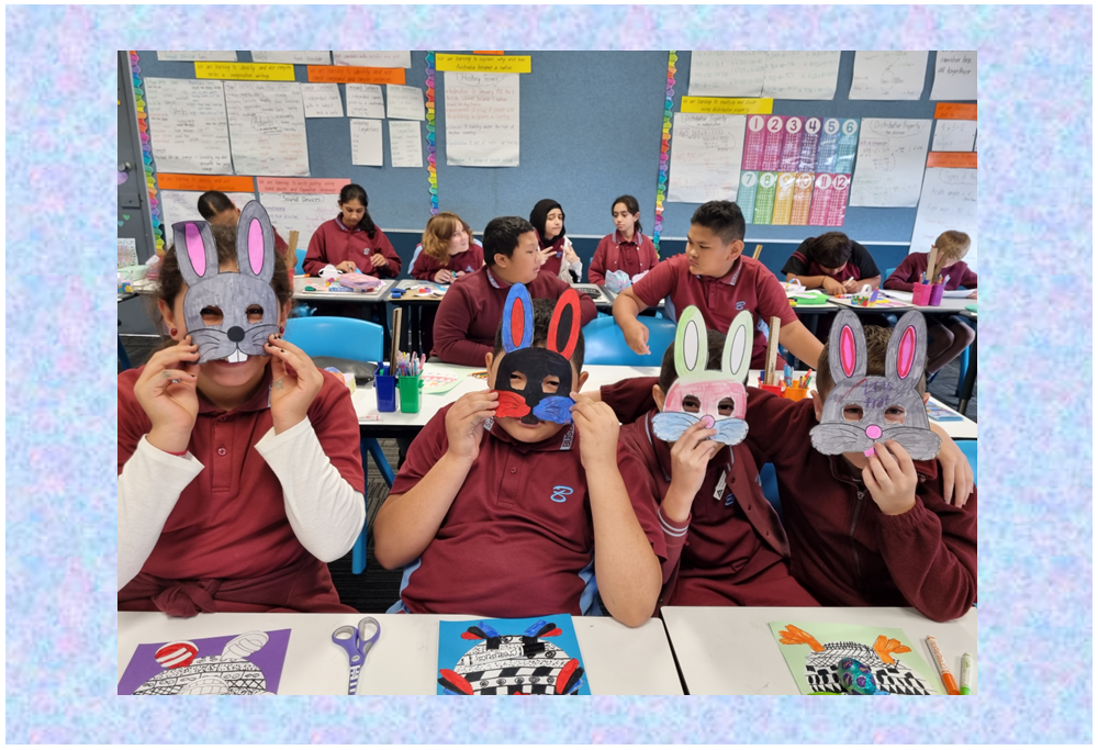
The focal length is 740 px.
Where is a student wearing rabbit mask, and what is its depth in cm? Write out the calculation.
Position in the image: (231, 443)
Endpoints: (237, 611), (244, 209)
Span in pixels = √((244 − 237)² + (611 − 209)²) = 402 px
Real span ≈ 62.9 cm
Distance = focal length × real span ÷ span in pixels = 740 × 62.9 ÷ 402 = 115.8 cm
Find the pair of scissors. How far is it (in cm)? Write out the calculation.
Position in the image: (356, 646)
Endpoints: (348, 694), (360, 619)
Span in pixels = √((360 − 348)² + (694 − 619)²) = 76 px
Real span ≈ 10.7 cm
Distance = focal length × real span ÷ span in pixels = 740 × 10.7 ÷ 76 = 104.2 cm
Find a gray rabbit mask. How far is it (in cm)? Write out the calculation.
Position in the image: (228, 287)
Endpoints: (231, 361), (244, 206)
Span in pixels = √((244 − 231)² + (361 − 206)²) = 156 px
Real span ≈ 23.3 cm
Distance = focal length × real span ÷ span in pixels = 740 × 23.3 ÷ 156 = 110.5 cm
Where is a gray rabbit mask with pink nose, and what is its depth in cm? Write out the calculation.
Position in the image: (876, 392)
Endpoints: (869, 454), (904, 315)
Span in pixels = √((904 − 869)² + (454 − 315)²) = 143 px
Real span ≈ 21.6 cm
Distance = focal length × real span ÷ span in pixels = 740 × 21.6 ÷ 143 = 111.8 cm
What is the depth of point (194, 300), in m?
1.104
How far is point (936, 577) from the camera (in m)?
1.122
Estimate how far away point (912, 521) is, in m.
1.126
